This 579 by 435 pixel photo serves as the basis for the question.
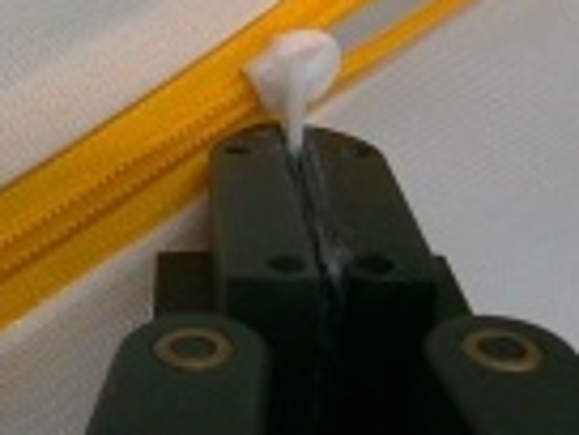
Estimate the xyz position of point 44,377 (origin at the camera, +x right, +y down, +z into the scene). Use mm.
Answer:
(-28, 18, 104)

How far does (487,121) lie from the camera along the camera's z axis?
0.587 ft

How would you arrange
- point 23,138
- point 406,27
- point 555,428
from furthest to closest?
point 406,27 → point 23,138 → point 555,428

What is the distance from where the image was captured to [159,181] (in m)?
0.115

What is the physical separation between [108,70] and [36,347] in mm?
35

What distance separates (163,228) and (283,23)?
3.7 cm

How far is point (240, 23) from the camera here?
12.9 cm

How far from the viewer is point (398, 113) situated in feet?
0.552

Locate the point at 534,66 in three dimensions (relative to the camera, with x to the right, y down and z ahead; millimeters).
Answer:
(48, -30, 188)

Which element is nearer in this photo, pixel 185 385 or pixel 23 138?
pixel 185 385

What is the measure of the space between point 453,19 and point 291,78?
68 millimetres

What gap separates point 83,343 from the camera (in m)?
0.108

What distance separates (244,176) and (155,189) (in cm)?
1.8

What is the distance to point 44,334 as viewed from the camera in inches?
4.12

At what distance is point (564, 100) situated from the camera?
191mm

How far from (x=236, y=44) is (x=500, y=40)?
0.076 m

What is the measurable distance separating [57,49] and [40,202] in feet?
0.069

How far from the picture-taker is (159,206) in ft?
0.379

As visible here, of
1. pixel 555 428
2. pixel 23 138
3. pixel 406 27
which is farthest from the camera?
pixel 406 27

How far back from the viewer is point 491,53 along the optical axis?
0.600 feet

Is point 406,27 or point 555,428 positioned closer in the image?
point 555,428

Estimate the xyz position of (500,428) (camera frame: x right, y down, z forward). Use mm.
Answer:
(14, 14, 66)
